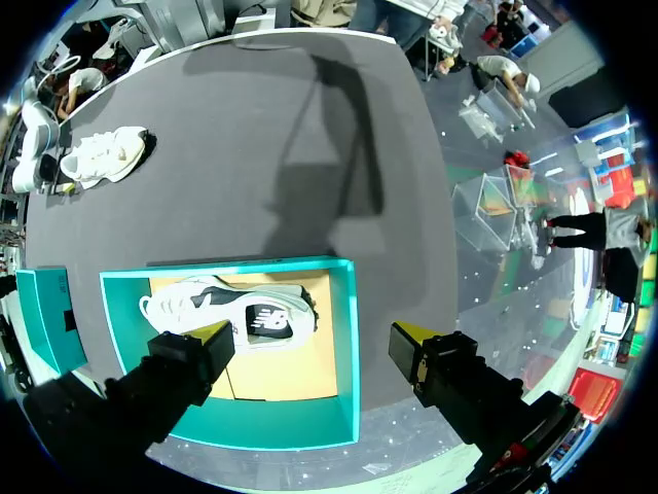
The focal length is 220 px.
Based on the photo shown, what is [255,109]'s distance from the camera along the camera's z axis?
0.365 m

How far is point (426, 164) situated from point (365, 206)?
180 mm

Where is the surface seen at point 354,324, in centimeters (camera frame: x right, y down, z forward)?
(3.7, 9.1, 24.0)

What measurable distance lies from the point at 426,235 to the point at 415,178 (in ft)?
0.386

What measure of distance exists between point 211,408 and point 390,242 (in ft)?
1.587

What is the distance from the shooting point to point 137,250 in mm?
329

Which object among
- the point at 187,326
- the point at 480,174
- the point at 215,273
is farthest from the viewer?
the point at 480,174

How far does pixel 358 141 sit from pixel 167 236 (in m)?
0.414

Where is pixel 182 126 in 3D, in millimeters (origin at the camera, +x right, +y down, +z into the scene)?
(-300, -259, 344)

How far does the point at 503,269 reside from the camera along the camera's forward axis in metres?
1.357

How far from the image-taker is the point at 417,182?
40.3cm

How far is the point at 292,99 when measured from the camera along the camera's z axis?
0.374 m

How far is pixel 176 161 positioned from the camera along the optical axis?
0.343m

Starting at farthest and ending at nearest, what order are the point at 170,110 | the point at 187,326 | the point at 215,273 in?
1. the point at 170,110
2. the point at 187,326
3. the point at 215,273

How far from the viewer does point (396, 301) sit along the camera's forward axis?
39.2 cm

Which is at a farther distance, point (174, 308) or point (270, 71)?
point (270, 71)

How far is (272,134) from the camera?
368 mm

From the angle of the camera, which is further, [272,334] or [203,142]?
[203,142]

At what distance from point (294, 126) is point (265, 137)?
0.197ft

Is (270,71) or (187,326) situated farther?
(270,71)

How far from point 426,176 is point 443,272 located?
207 mm

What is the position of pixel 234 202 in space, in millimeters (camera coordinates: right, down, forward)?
(-154, -78, 358)

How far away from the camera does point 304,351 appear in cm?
36.3
